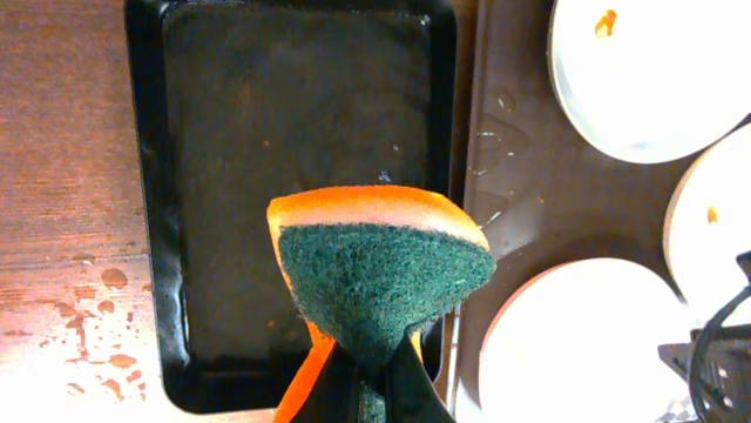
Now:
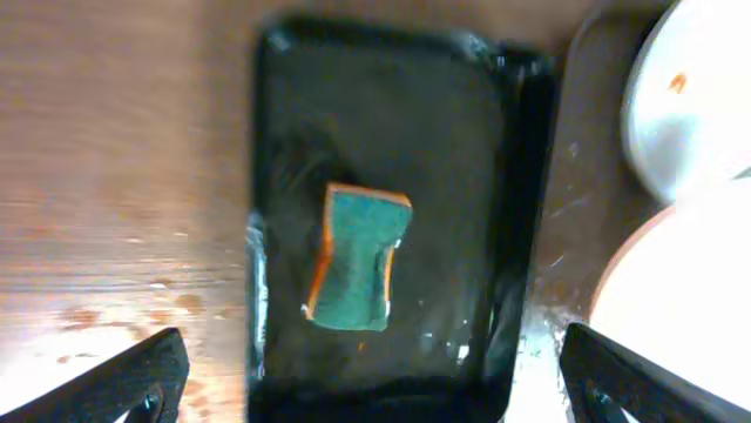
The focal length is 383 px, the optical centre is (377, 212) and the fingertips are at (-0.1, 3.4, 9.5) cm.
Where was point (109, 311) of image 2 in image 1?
[34, 289]
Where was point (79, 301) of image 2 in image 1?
[3, 279]
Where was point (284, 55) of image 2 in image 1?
[166, 16]
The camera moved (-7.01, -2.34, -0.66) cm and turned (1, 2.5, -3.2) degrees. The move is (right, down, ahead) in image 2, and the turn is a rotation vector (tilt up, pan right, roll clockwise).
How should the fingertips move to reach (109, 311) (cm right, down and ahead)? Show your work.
Match in image 1: (34, 289)
Lens distortion: small
Corrected for the turn = (34, 289) rotated by (-1, -2.5, 3.2) degrees = (-3, 279)
Disparity in x = -3 - 109 = -112 px
Pixels from centre = -3 - 377 = -380 px
Depth = (focal length * move right - pixels from centre * move ahead) / disparity = (383 * (-7.01) - (-380) * (-0.66)) / (-112) = (-2684.83 - 250.8) / (-112) = -2935.63 / (-112) = 26.2 cm
Right of the camera: about -18.6 cm
Down from the camera: about 6.9 cm
Offset = (right, down, depth) - fingertips = (-18.6, 6.9, 26.2) - (-0.1, 3.4, 9.5) = (-18.5, 3.5, 16.7) cm
Is that point where the fingertips would close? no
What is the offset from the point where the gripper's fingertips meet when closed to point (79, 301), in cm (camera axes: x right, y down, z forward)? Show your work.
Match in image 1: (3, 279)
Lens distortion: small
Corrected for the turn = (3, 279) rotated by (-1, -2.5, 3.2) degrees = (-36, 267)
Disparity in x = -36 - 79 = -115 px
Pixels from centre = -36 - 377 = -413 px
Depth = (focal length * move right - pixels from centre * move ahead) / disparity = (383 * (-7.01) - (-413) * (-0.66)) / (-115) = (-2684.83 - 272.58) / (-115) = -2957.41 / (-115) = 25.7 cm
Right of the camera: about -20.3 cm
Down from the camera: about 6.1 cm
Offset = (right, down, depth) - fingertips = (-20.3, 6.1, 25.7) - (-0.1, 3.4, 9.5) = (-20.2, 2.7, 16.2) cm
Is that point where the fingertips would close? no
